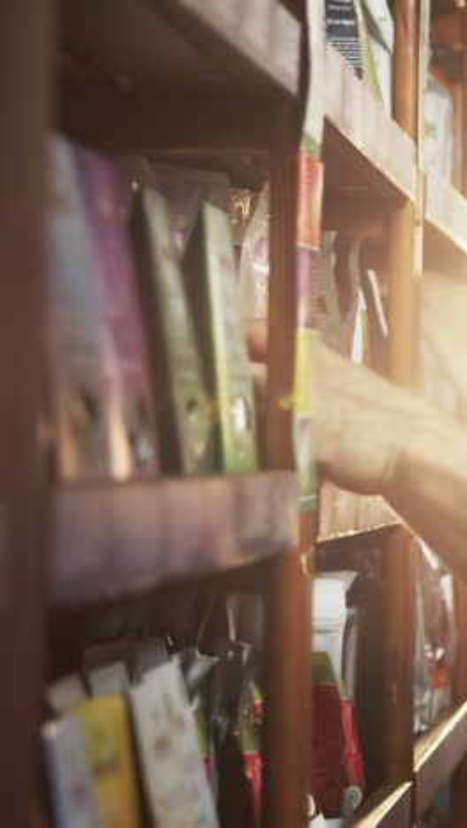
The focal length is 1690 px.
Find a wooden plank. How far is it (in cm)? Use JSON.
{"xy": [398, 653], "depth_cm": 170.5}
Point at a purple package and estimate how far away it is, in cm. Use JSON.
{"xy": [119, 319], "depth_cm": 98.0}
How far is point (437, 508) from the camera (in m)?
1.367
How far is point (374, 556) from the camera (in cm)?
182.5
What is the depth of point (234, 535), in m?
1.035
